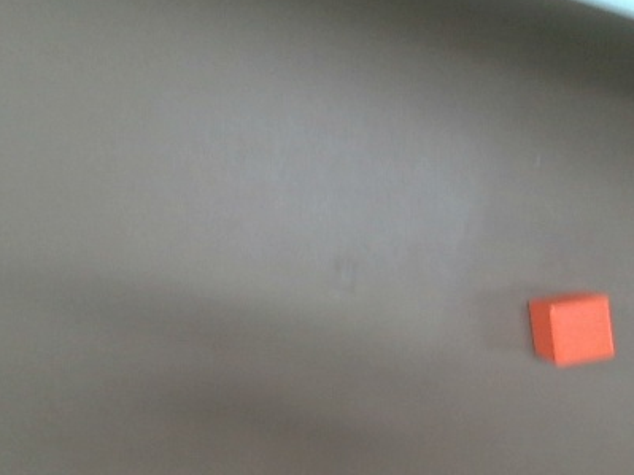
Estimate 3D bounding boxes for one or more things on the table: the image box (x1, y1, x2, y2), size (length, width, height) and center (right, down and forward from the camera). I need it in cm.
1. orange cube: [529, 292, 615, 367], [5.9, 5.7, 4.8], [21.1, 7.4, 51.8] cm

